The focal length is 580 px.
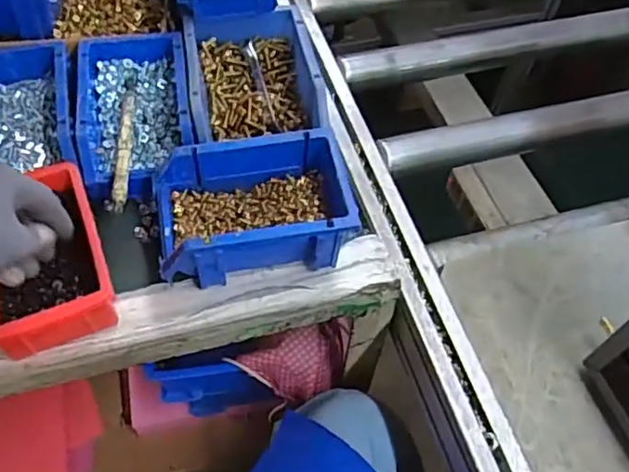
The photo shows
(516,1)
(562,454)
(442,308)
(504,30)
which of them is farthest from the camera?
(516,1)

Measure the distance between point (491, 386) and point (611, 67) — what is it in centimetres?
123.4

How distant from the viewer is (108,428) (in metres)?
0.771

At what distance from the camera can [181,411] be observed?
77.7 centimetres

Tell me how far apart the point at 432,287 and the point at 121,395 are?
49.9cm

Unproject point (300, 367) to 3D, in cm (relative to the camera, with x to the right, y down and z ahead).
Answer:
(-1.5, 14.0, 61.5)

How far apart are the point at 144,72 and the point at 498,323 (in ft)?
1.374

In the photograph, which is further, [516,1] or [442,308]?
[516,1]

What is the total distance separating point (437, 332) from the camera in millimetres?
507

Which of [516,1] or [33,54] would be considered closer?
[33,54]

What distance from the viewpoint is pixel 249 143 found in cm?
49.6

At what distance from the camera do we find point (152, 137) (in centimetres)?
54.9

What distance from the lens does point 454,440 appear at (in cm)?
47.9

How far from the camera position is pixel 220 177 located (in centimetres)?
51.0

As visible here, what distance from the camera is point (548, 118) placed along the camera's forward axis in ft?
2.275

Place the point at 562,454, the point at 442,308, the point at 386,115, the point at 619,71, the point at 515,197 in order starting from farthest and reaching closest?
1. the point at 386,115
2. the point at 619,71
3. the point at 515,197
4. the point at 442,308
5. the point at 562,454

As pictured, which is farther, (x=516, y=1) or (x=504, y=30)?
(x=516, y=1)

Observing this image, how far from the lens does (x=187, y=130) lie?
507 millimetres

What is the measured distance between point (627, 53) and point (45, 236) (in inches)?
56.60

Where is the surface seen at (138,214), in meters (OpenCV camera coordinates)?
(-0.163, -0.020, 0.531)

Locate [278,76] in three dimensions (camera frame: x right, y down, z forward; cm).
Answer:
(-3.8, -16.8, 60.8)

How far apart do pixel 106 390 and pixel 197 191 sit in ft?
1.440

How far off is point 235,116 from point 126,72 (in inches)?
4.68
